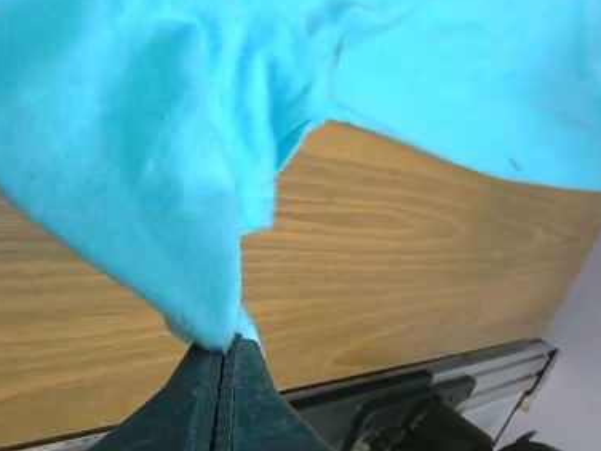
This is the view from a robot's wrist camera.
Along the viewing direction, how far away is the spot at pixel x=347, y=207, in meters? Its depth is about 0.331 m.
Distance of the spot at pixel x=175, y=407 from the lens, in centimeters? 9.6 cm or so.
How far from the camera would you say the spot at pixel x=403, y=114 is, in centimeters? Looks like 32.5 cm.
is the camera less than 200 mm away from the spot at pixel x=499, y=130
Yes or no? no
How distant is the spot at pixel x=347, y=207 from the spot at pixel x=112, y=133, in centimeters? Somewhere around 16.9 cm.
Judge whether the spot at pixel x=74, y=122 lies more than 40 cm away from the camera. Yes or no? no
